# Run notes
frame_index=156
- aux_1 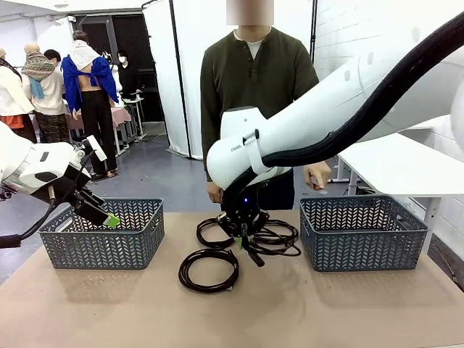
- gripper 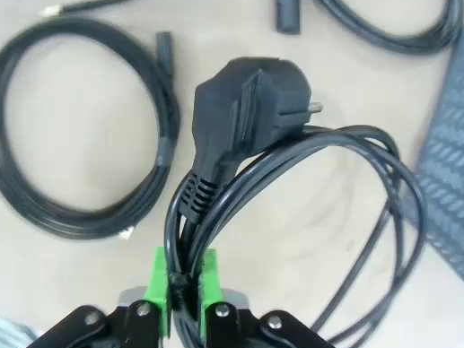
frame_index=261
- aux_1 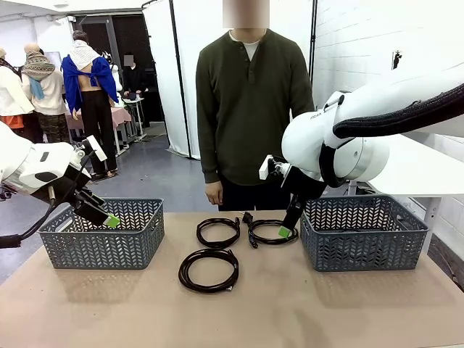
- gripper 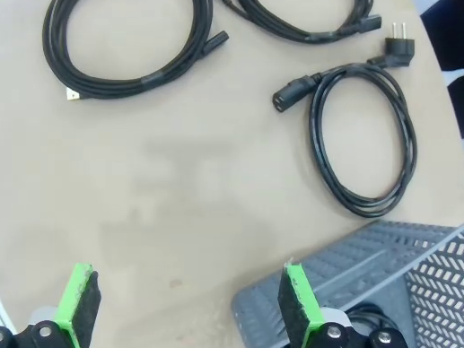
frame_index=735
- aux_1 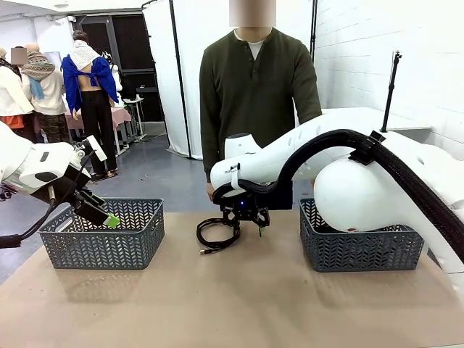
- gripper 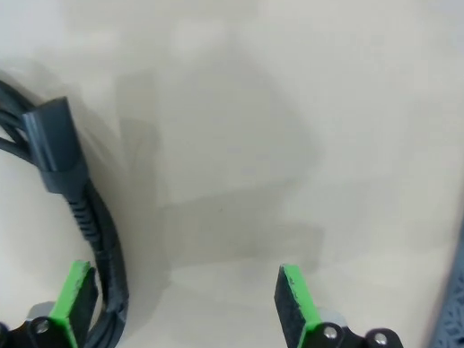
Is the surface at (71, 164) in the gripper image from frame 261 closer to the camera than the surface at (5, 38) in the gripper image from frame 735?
no
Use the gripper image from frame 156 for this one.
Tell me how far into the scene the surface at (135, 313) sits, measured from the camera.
3.7 inches
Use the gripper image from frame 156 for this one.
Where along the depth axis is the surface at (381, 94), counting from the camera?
9.6 inches
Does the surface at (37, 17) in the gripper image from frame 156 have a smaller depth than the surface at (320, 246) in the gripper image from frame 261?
yes
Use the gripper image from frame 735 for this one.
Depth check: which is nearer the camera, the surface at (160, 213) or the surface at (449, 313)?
the surface at (160, 213)
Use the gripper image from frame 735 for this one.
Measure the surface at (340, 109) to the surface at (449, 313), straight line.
7.3 inches
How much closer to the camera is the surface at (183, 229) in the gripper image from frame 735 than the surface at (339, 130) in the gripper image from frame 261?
7.3 inches
